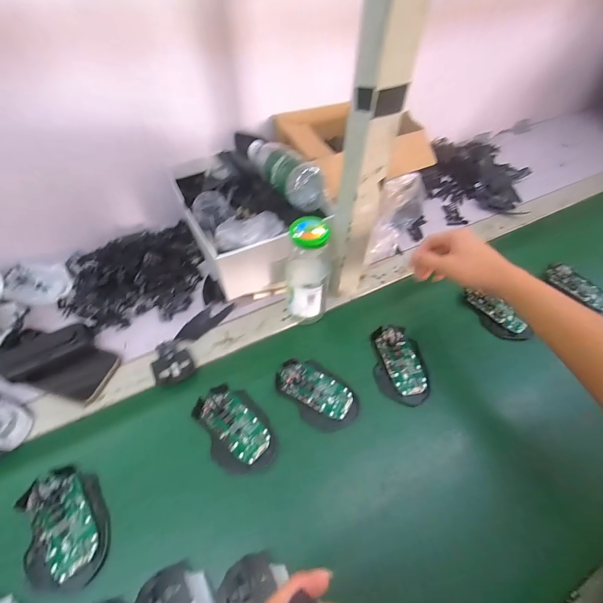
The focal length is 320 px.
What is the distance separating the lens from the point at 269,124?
1.786 feet

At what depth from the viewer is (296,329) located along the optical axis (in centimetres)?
58.0

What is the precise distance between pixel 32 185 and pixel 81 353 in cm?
28.1

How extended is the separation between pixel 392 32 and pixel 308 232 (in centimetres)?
19.2

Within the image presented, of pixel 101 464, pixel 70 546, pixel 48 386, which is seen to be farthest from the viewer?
pixel 48 386

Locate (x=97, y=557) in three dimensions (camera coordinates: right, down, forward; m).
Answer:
(-0.204, 0.256, 0.316)

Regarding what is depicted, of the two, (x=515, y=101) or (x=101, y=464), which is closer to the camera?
(x=101, y=464)

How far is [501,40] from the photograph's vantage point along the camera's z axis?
72.3 cm

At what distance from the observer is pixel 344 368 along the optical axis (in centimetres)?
57.0

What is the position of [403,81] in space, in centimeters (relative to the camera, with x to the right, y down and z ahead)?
(8.9, -19.3, 27.7)

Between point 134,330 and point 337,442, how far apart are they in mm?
340

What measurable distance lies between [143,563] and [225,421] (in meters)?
0.152

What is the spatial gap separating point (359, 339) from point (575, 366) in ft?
0.975

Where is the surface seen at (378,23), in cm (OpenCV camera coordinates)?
(6.0, -21.6, 24.5)

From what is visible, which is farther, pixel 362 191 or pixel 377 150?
pixel 362 191

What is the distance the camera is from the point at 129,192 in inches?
21.33

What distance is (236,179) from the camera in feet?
1.759

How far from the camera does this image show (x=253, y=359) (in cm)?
56.8

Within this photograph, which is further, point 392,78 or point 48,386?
point 48,386

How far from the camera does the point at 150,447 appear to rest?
38.8cm

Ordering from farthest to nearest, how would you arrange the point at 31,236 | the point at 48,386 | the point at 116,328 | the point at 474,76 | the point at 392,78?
1. the point at 474,76
2. the point at 31,236
3. the point at 116,328
4. the point at 48,386
5. the point at 392,78

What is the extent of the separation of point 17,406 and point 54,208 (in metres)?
0.313

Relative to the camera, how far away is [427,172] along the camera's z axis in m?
0.736
